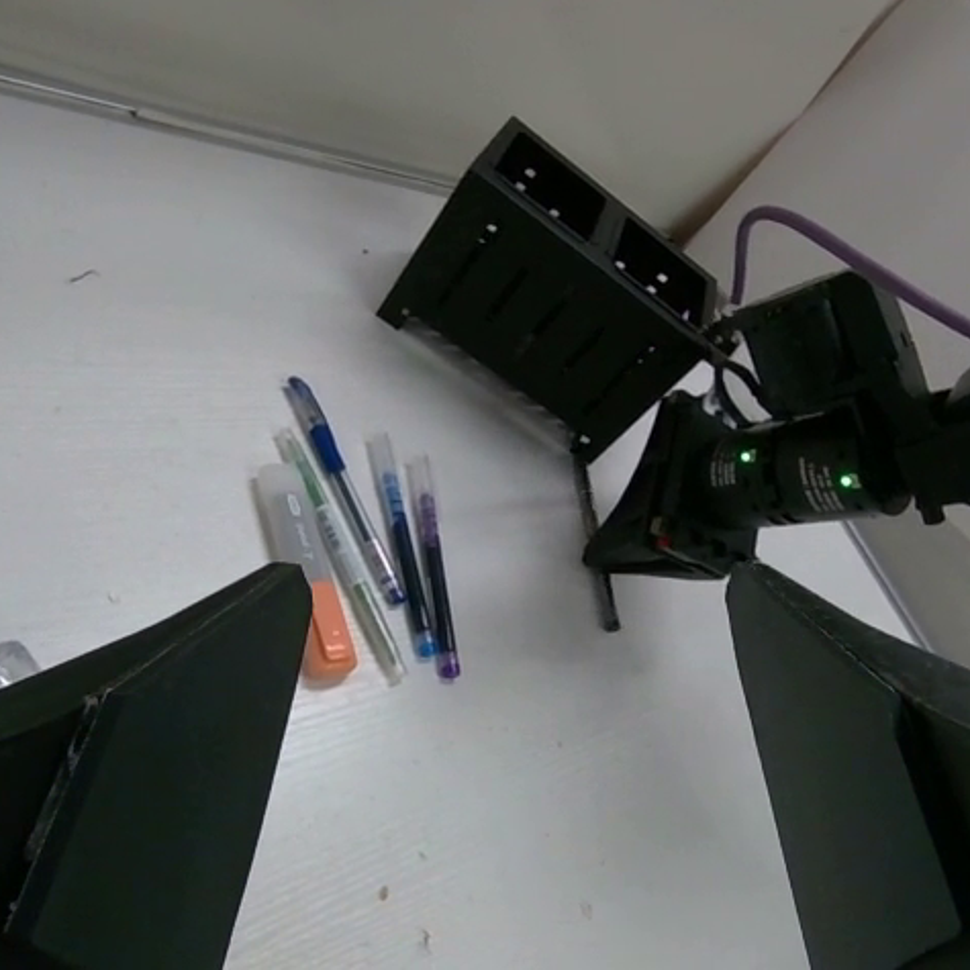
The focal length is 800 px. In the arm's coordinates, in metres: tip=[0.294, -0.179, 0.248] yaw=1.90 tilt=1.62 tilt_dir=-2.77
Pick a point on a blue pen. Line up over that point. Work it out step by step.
Blue pen: pixel (303, 399)
Where the gripper would land: (183, 896)
Offset right in the picture ≈ -0.014 m (measured in the arm's xy plane; from this camera angle, the point appears right of the landing spot)
Offset up in the picture ≈ 0.264 m
Picture right, in the arm's axes = (cos(yaw), sin(yaw)) = (cos(1.90), sin(1.90)) = (-0.323, 0.946)
Picture up, in the arm's axes = (-sin(yaw), cos(yaw)) = (-0.946, -0.323)
Move = offset right * picture right + offset up * picture up = -0.014 * (-0.323, 0.946) + 0.264 * (-0.946, -0.323) = (-0.245, -0.099) m
New position = tip + move = (0.294, -0.179) + (-0.245, -0.099) = (0.049, -0.278) m
Length of the move = sqrt((-0.245)^2 + (-0.099)^2) = 0.264 m
Lined up already (within 0.02 m)? 0.264 >= 0.02, so no
